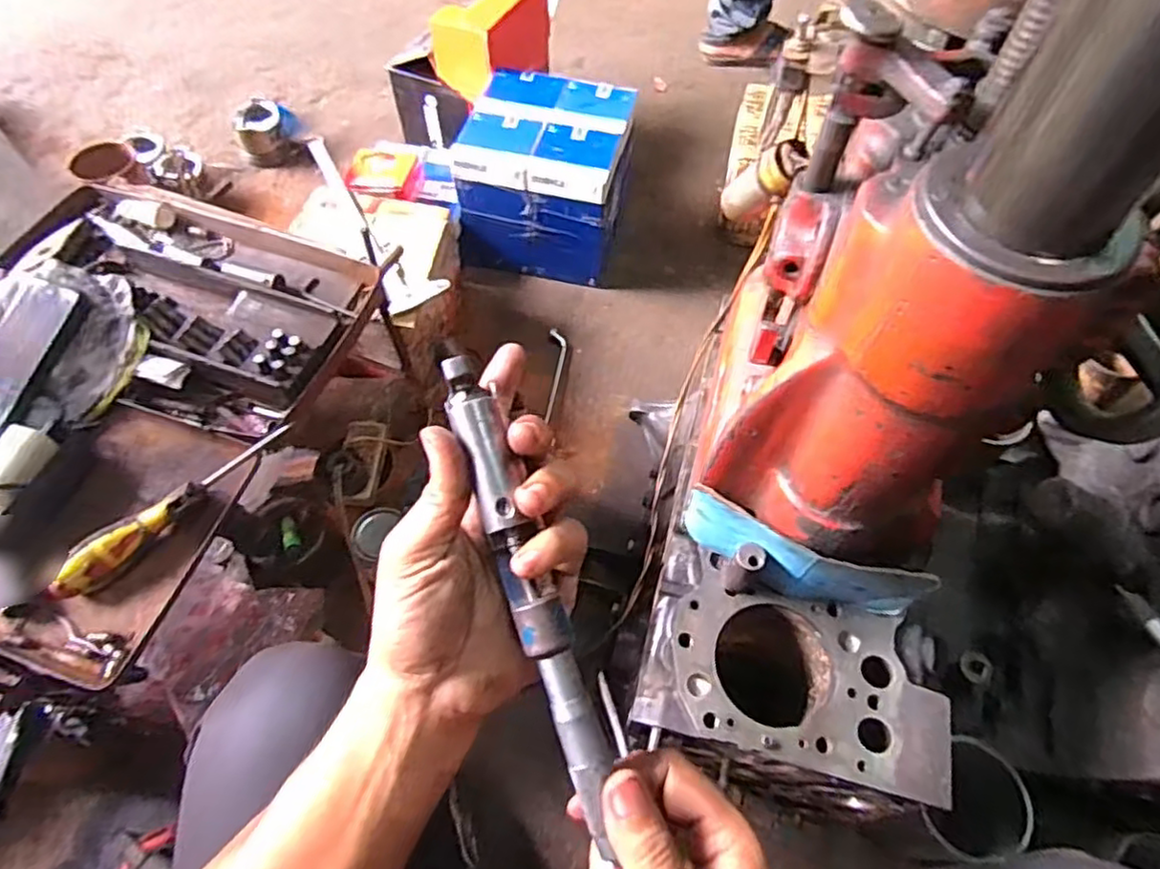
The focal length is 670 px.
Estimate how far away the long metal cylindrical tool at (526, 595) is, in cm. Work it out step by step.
Edges: (446, 343), (612, 868)
Actual size across the line of sight ≈ 23.1 cm
Apparent size = √((612 - 446)² + (868 - 343)²) = 551 px
Depth = focal length · actual size / apparent size = 670 · 23.1 / 551 = 28.1 cm
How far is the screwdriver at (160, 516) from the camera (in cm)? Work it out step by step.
Edges: (55, 600), (283, 423)
Actual size across the line of sight ≈ 22.7 cm
Apparent size = √((283 - 55)² + (600 - 423)²) = 289 px
Depth = focal length · actual size / apparent size = 670 · 22.7 / 289 = 52.6 cm
